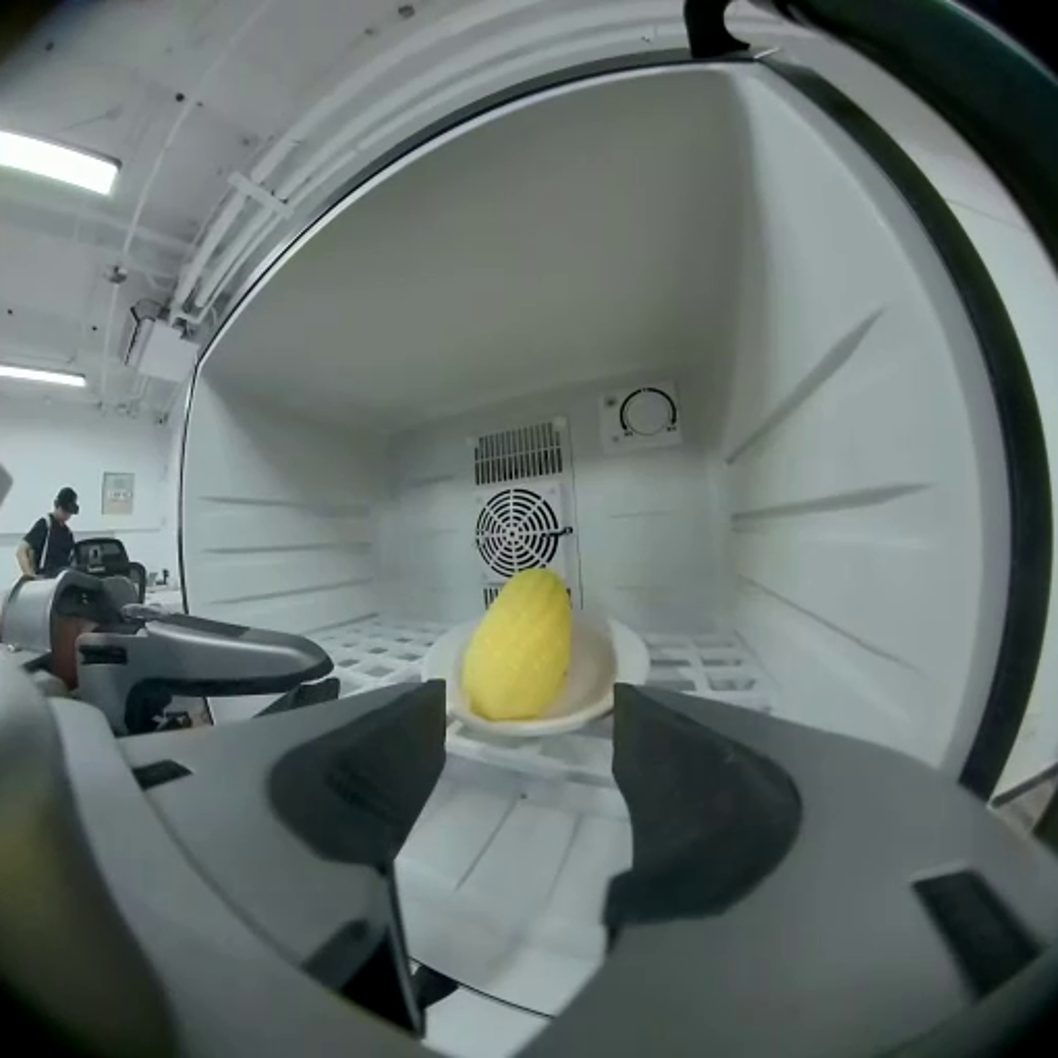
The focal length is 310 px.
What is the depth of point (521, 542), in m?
0.273
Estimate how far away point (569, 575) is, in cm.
26.5
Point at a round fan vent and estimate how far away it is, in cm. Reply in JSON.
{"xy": [521, 532], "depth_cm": 27.3}
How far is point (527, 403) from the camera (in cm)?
27.9
